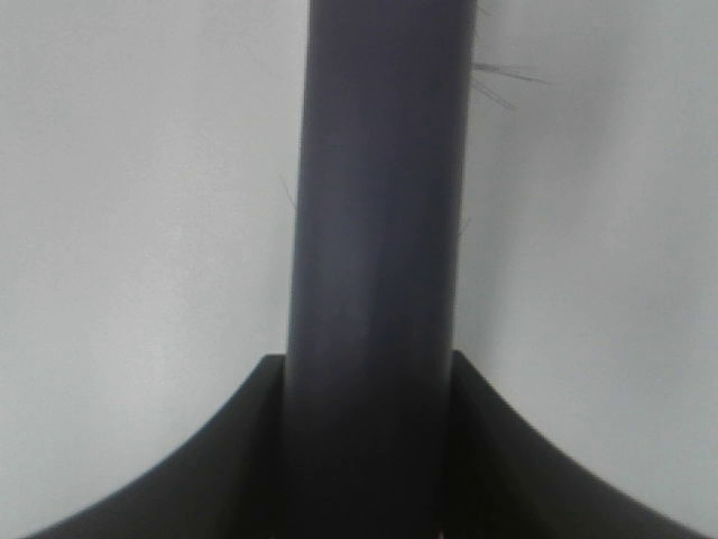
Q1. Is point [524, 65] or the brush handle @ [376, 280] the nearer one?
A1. The brush handle @ [376, 280], by the look of it.

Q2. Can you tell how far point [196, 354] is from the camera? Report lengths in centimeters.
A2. Roughly 23.6 cm from the viewpoint.

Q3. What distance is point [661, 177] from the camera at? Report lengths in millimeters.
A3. That's 231 mm.

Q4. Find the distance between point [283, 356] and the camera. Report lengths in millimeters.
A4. It's 114 mm away.

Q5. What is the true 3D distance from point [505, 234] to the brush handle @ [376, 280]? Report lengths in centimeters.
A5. Around 16.3 cm, point to point.

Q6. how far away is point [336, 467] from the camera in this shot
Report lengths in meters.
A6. Point [336, 467] sits about 0.084 m away.

